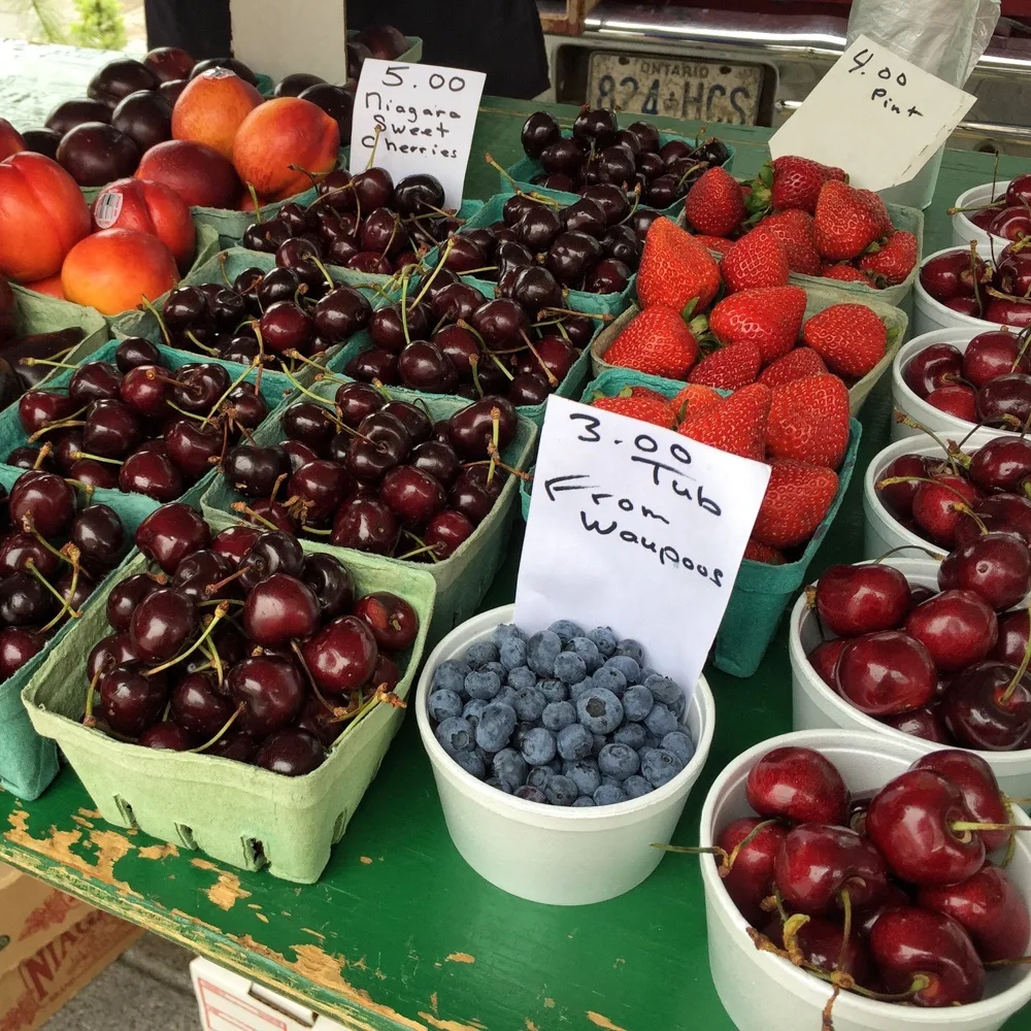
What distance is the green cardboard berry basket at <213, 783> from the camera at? approx. 61.1 centimeters
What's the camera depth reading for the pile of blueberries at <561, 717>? approx. 62.9 centimeters
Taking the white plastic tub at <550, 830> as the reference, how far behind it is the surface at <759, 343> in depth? approx. 22.6 centimeters
